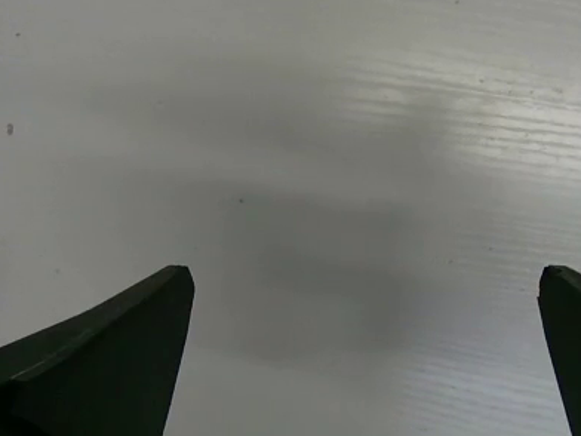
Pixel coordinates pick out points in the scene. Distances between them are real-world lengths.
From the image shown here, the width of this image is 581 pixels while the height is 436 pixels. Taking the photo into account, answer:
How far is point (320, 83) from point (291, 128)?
0.077ft

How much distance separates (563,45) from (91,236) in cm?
22.9

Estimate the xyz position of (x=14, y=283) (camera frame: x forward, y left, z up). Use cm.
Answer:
(30.1, 13.1, -3.1)

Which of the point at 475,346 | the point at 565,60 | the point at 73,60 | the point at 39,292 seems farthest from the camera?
the point at 39,292

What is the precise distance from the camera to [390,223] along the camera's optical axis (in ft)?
0.84

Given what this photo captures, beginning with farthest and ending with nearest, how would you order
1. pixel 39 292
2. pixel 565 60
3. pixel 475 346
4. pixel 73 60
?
pixel 39 292 → pixel 73 60 → pixel 475 346 → pixel 565 60

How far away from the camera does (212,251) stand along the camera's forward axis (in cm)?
27.6

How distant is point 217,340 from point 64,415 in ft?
0.63

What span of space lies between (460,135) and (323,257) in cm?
8.1

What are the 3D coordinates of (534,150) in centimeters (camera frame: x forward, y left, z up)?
(23.7, -10.4, 2.9)

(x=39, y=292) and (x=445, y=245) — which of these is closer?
(x=445, y=245)

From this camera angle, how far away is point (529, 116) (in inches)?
9.25

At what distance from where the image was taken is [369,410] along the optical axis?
10.69 inches

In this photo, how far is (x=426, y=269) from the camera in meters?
0.26

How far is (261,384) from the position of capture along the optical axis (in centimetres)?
28.1

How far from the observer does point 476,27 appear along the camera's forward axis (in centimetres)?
23.4

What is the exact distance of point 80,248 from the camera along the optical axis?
0.29 metres

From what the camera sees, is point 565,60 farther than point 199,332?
No

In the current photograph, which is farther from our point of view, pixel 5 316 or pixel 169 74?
pixel 5 316

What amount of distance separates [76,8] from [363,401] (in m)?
0.22

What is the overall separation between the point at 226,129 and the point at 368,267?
0.290ft

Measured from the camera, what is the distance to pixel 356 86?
24.9 centimetres

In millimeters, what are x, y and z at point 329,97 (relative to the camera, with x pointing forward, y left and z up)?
(253, -17, 53)
